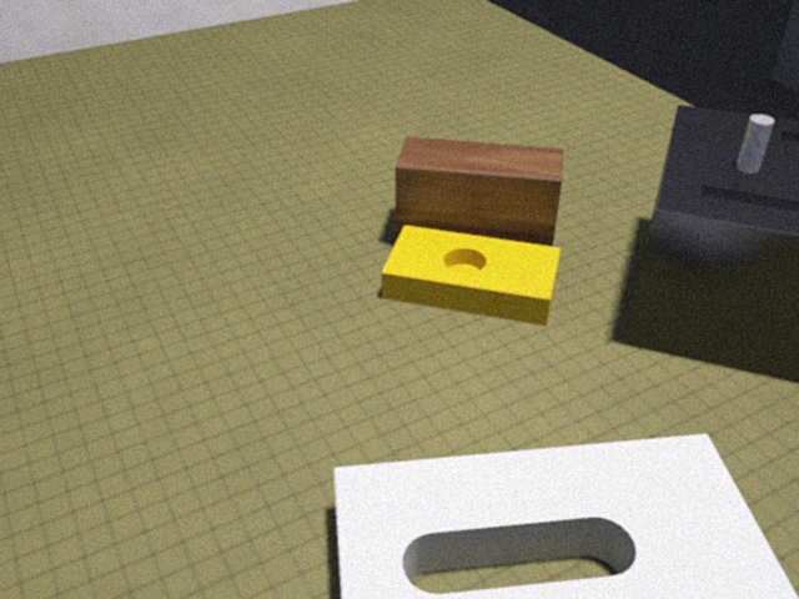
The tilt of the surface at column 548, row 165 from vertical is 90°.
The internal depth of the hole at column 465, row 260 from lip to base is 0.3 in.
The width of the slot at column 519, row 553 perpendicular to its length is 0.7 in.
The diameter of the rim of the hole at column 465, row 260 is 0.7 in.
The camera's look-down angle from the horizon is 38°.
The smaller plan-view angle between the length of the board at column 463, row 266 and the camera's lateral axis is 15°.
